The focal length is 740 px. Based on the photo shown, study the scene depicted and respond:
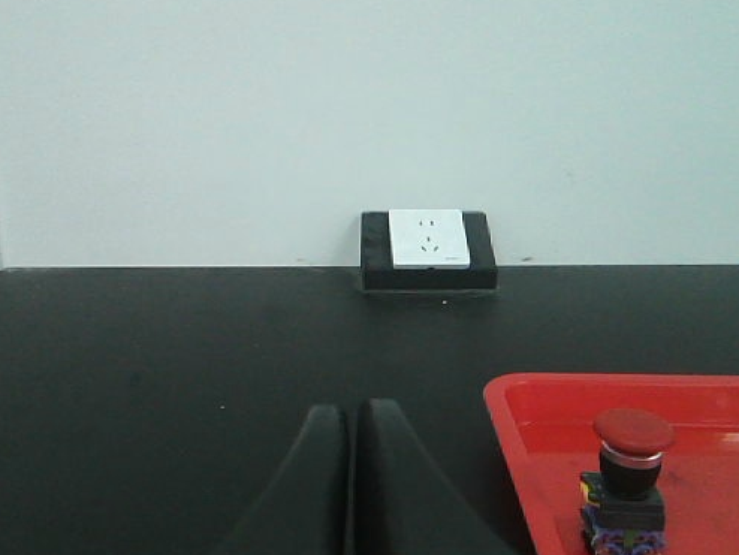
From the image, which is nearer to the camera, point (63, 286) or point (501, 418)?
point (501, 418)

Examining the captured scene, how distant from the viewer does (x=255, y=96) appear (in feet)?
2.704

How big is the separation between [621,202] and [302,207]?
14.85 inches

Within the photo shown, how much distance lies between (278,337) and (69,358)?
0.595 ft

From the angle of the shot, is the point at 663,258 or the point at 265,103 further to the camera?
the point at 663,258

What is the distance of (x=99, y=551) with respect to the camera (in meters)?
0.400

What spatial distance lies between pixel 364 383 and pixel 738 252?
565mm

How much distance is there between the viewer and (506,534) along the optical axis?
0.418m

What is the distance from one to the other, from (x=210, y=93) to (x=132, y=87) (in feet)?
0.279

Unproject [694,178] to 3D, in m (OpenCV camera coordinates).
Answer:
(0.382, -0.116, 0.882)

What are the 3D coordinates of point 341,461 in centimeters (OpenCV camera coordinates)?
(-0.4, 2.5, 10.2)

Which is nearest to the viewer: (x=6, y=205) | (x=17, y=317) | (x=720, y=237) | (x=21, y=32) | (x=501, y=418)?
(x=501, y=418)

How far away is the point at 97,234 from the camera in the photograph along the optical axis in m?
0.864

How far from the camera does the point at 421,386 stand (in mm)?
587

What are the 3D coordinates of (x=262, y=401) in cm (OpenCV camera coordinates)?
(-8.1, 9.5, 56.3)

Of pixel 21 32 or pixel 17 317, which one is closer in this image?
pixel 17 317

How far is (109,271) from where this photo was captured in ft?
2.825

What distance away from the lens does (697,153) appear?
0.873 m

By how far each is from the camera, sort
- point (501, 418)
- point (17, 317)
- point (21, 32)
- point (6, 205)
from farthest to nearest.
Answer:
point (6, 205) > point (21, 32) > point (17, 317) > point (501, 418)

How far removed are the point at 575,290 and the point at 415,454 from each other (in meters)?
0.748

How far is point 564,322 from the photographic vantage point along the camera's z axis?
0.726m

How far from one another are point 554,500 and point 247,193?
538 mm

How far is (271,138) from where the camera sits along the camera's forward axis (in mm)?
839
